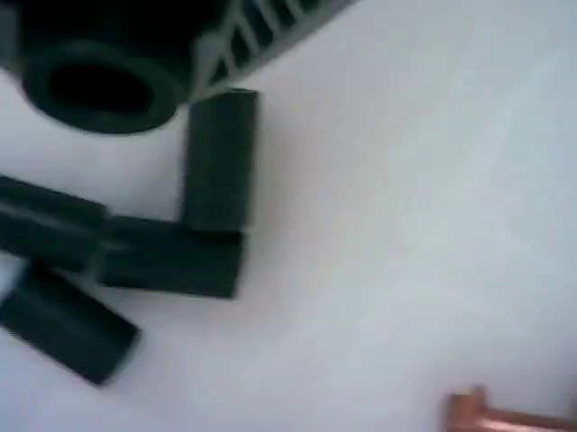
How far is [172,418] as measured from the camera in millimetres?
212

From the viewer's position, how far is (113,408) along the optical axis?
212mm

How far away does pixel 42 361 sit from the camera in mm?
216

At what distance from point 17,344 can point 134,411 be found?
0.07m

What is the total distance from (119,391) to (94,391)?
0.042 ft

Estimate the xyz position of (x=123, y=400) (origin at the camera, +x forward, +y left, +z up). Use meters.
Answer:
(0.213, 0.091, -0.096)

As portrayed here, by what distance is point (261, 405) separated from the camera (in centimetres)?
21.6

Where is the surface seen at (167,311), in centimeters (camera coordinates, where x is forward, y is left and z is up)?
(22.7, 7.3, -5.3)

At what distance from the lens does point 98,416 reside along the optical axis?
21.0 centimetres

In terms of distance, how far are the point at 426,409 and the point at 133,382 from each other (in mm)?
156

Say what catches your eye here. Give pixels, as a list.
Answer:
- sleeve (136, 108)

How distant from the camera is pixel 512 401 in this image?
221mm

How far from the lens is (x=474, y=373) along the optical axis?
224 millimetres

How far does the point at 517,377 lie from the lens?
224 millimetres

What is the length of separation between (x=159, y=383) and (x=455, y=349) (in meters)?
0.16
